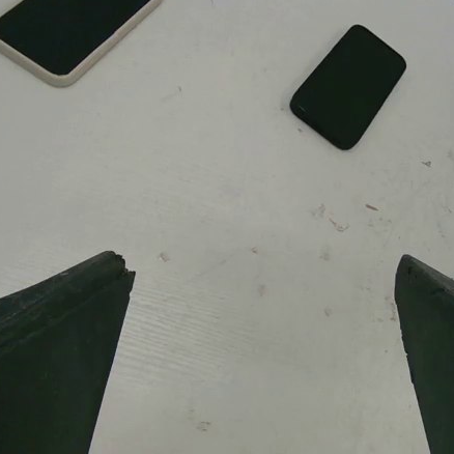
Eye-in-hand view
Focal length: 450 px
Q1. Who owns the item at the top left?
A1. I can't tell who owns it from a photo.

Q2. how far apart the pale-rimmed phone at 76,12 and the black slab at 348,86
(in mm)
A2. 256 mm

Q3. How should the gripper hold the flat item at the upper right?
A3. Gently, by its edges.

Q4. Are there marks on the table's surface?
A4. Yes, there are some small marks and scuffs on it.

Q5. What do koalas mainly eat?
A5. Koalas mainly eat eucalyptus leaves.

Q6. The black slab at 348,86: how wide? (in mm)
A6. 76 mm

